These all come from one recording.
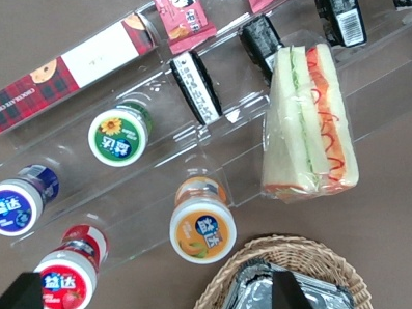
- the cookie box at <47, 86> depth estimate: 416 millimeters
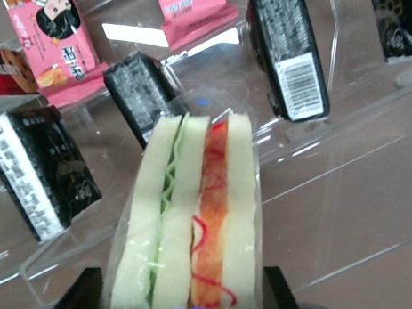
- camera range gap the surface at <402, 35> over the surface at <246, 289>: 69 millimeters
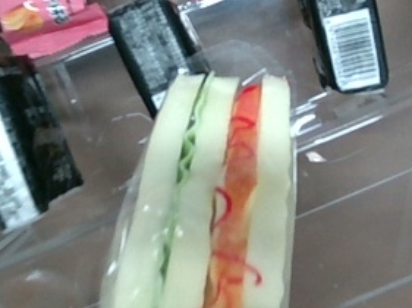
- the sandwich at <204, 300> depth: 168 millimeters
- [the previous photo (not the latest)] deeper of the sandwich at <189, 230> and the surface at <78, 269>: The surface at <78, 269>
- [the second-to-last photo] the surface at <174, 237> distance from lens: 131 millimeters
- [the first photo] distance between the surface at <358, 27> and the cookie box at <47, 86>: 321 millimeters
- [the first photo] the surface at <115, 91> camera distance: 516 millimeters
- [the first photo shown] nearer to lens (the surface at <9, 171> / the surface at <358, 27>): The surface at <358, 27>
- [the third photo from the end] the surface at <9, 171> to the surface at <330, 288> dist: 460 millimeters
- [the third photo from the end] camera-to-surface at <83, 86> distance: 420 millimeters
